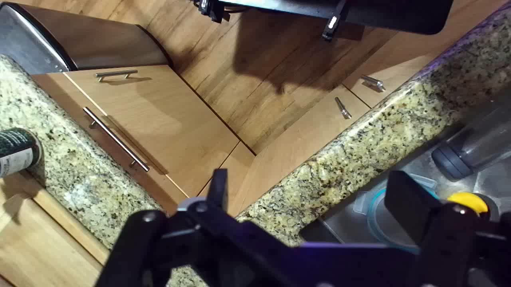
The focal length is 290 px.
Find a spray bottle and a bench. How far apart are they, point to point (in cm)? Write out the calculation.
Spray bottle: at (16, 153), depth: about 57.3 cm
Bench: at (92, 195), depth: about 64.0 cm
Difference across the image: about 14.6 cm
Depth difference = 64.0 - 57.3 = 6.7 cm
Total distance = sqrt(difference across the image^2 + depth difference^2) = sqrt(14.6^2 + 6.7^2) = 16.1 cm
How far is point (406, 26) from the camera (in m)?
0.51
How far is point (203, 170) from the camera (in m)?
0.93
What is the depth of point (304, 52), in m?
1.30
